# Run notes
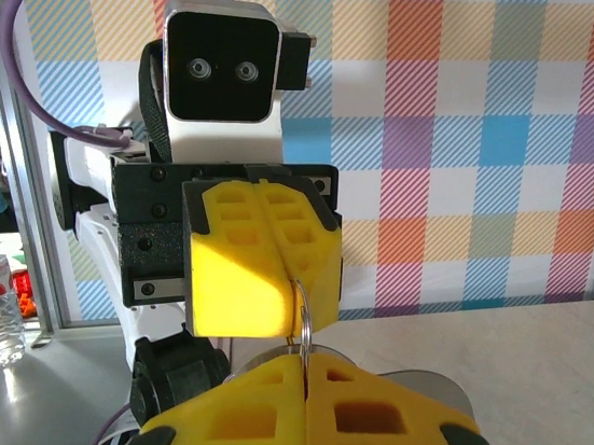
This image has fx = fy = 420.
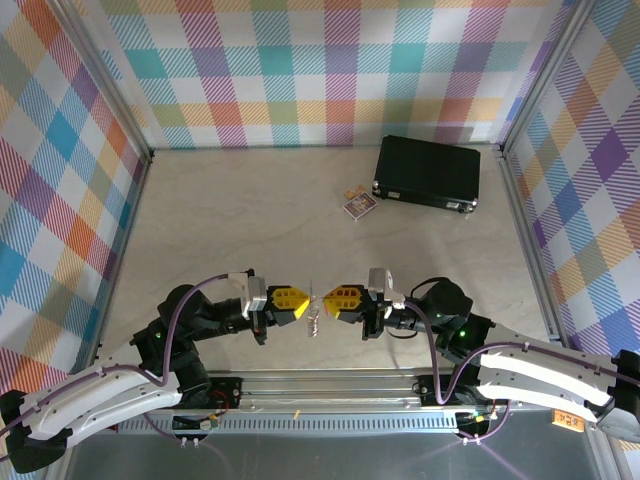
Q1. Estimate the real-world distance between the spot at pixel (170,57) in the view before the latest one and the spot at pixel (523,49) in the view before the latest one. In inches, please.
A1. 27.8

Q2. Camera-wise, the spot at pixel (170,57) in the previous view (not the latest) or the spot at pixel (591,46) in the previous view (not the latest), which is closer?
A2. spot at pixel (170,57) in the previous view (not the latest)

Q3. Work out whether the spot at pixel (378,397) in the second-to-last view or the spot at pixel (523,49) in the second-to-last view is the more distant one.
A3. spot at pixel (523,49) in the second-to-last view

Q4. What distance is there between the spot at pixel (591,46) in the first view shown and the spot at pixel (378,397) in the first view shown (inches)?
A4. 33.5

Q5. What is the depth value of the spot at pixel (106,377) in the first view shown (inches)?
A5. 23.2

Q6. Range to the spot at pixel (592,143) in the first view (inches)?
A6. 29.5

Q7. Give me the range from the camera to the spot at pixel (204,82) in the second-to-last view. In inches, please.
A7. 6.5

